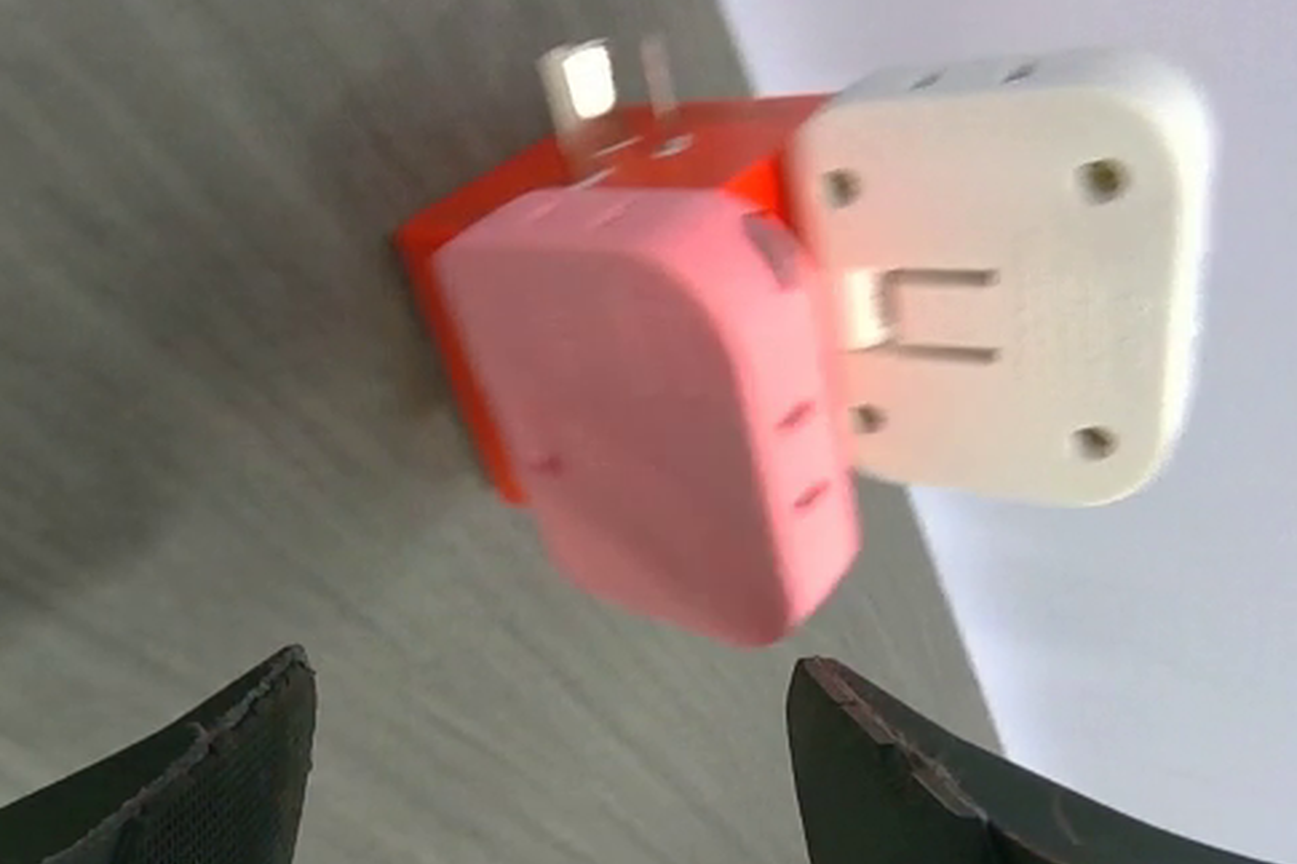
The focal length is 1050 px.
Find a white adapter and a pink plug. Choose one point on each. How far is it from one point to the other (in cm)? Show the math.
White adapter: pixel (1004, 215), depth ~ 14.1 cm
Pink plug: pixel (643, 325), depth ~ 14.0 cm
Offset across the image ~ 5.1 cm
Depth offset = 14.1 - 14.0 = 0.1 cm
Total distance = sqrt(offset across the image**2 + depth offset**2) = sqrt(5.1**2 + 0.1**2) = 5.1 cm
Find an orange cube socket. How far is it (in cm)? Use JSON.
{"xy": [720, 143], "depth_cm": 16.3}
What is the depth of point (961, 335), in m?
0.16
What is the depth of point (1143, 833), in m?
0.09
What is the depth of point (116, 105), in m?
0.15
